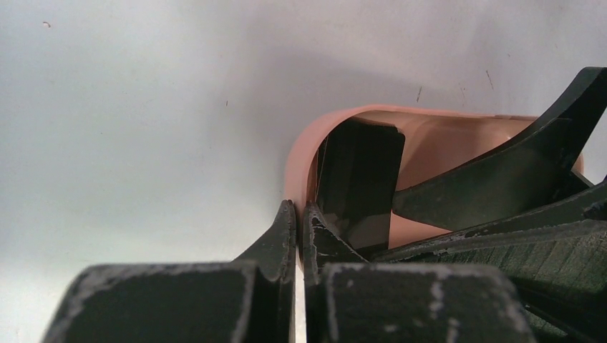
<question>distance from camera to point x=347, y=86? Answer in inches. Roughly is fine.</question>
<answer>about 7 in</answer>
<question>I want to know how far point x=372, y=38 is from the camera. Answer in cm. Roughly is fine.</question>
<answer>about 19 cm</answer>
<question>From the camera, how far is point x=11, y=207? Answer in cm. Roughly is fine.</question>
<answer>about 14 cm</answer>
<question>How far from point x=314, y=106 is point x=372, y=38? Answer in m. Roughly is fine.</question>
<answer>about 0.06 m</answer>
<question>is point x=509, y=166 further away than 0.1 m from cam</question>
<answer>yes</answer>
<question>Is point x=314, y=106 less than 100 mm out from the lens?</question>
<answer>no</answer>
